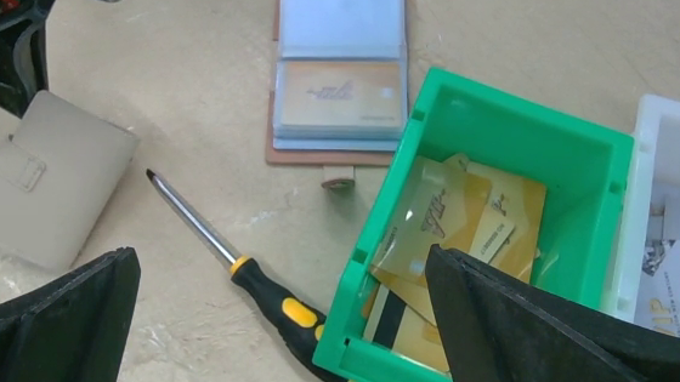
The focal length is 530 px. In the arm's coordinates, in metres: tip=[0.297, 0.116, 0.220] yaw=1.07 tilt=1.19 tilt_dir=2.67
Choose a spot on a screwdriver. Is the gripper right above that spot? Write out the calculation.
Screwdriver: pixel (296, 319)
Spot straight below the gripper: (305, 300)
Offset right in the picture ≈ -0.005 m
Offset up in the picture ≈ -0.012 m
Picture right, in the arm's axes = (cos(yaw), sin(yaw)) = (cos(1.07), sin(1.07)) = (0.480, 0.877)
Picture up, in the arm's axes = (-sin(yaw), cos(yaw)) = (-0.877, 0.480)
Move = offset right × picture right + offset up × picture up = -0.005 × (0.480, 0.877) + (-0.012) × (-0.877, 0.480) = (0.008, -0.010) m
Goal = tip + move = (0.297, 0.116) + (0.008, -0.010) = (0.305, 0.106) m
Distance to move = √(0.008² + (-0.010)²) = 0.013 m
Lined up (within 0.02 m)? 0.013 < 0.02, so yes
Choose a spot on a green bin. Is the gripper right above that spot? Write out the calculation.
Green bin: pixel (471, 119)
Spot straight below the gripper: (305, 300)
Offset right in the picture ≈ 0.104 m
Offset up in the picture ≈ 0.102 m
Picture right, in the arm's axes = (cos(yaw), sin(yaw)) = (cos(1.07), sin(1.07)) = (0.480, 0.877)
Picture up, in the arm's axes = (-sin(yaw), cos(yaw)) = (-0.877, 0.480)
Move = offset right × picture right + offset up × picture up = 0.104 × (0.480, 0.877) + 0.102 × (-0.877, 0.480) = (-0.040, 0.140) m
Goal = tip + move = (0.297, 0.116) + (-0.040, 0.140) = (0.257, 0.256) m
Distance to move = √((-0.040)² + 0.140²) = 0.146 m
Lined up (within 0.02 m)? 0.146 ≥ 0.02, so no
